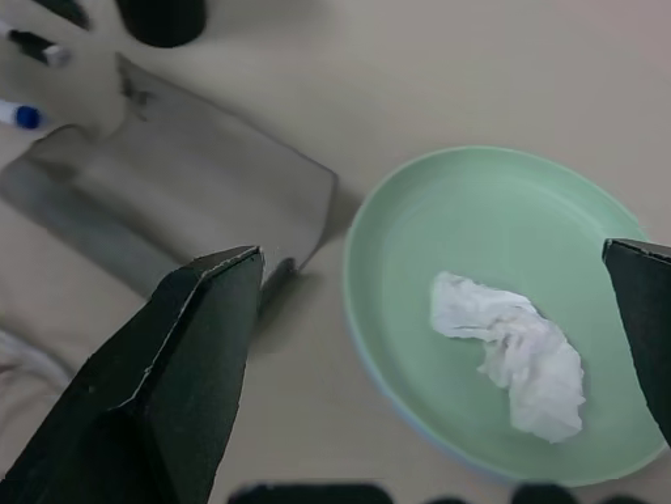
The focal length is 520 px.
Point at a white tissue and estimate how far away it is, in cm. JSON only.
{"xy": [531, 360], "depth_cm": 26.0}
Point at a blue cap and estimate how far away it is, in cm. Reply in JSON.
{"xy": [29, 118], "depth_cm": 26.7}
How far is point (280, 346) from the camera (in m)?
0.256
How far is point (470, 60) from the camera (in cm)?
40.9
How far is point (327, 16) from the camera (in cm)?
41.2
